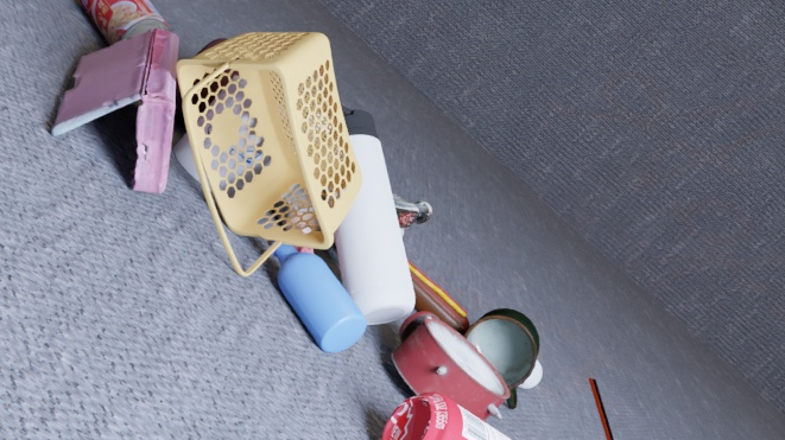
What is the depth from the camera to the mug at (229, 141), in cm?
111.1
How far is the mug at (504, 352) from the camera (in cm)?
125.1
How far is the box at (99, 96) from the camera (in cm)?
101.1
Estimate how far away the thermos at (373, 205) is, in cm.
110.8
